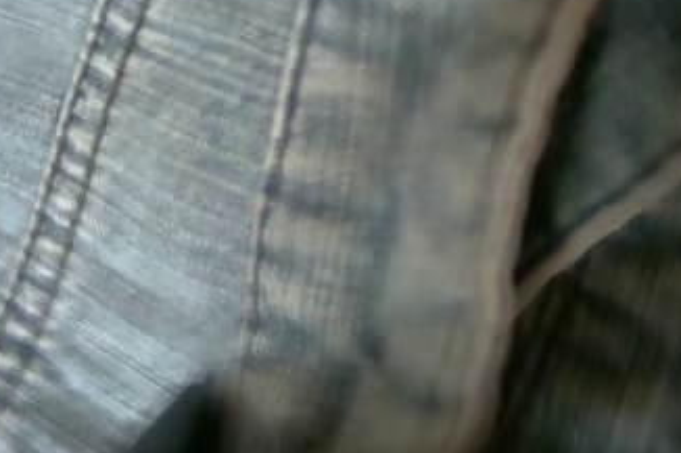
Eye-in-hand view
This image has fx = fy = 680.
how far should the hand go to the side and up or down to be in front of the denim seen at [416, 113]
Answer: Right: 1 in; up: 1 in.
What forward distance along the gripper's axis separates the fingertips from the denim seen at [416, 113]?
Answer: 2 in.
